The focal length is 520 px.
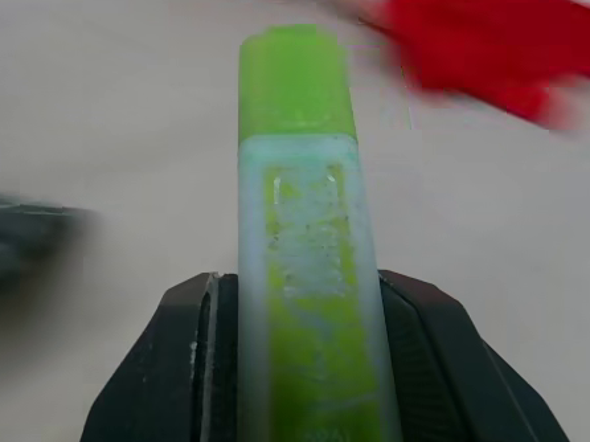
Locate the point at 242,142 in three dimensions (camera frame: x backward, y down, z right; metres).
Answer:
(-0.099, -0.015, -0.010)

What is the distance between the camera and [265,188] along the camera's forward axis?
0.091 metres

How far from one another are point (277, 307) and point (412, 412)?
2.4cm

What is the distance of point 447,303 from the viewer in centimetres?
7.6

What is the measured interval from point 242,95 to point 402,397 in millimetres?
64

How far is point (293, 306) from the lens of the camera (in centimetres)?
7.9

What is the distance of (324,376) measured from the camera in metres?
0.074

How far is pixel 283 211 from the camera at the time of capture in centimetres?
8.8

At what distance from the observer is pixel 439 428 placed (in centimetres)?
6.3

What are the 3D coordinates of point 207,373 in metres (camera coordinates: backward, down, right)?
(-0.065, 0.019, -0.011)

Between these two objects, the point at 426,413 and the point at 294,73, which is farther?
the point at 294,73

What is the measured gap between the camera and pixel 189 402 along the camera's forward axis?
0.193 ft

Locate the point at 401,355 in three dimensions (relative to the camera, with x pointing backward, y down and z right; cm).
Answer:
(-7.5, 1.9, 1.5)

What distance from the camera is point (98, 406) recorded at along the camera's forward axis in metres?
0.060

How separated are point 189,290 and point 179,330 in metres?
0.012

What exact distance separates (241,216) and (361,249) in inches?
0.84

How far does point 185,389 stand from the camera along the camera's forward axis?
0.060 m

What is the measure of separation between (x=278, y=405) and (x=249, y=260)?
24 mm

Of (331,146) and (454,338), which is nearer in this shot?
(454,338)

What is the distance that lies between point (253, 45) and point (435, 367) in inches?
3.01

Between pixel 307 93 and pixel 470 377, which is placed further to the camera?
pixel 307 93
